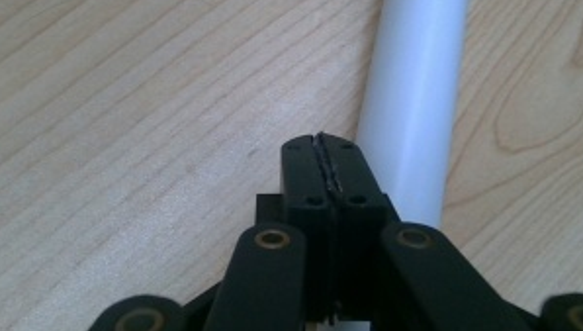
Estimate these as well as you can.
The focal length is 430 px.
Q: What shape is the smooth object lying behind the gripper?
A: Long and cylindrical
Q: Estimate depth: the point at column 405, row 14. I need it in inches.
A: 5.0 inches.
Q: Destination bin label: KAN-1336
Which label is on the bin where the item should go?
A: The item should go in the bin labelled KAN-1336.
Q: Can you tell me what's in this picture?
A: A black gripper with its jaws closed is held over a light wood-grain surface, next to a long, smooth white object.
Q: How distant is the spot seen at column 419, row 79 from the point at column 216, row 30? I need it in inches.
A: 2.5 inches.
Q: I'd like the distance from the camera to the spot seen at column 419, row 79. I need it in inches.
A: 4.7 inches.
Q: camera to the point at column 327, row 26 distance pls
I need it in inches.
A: 5.4 inches.
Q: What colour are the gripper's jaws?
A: The gripper's jaws are black.
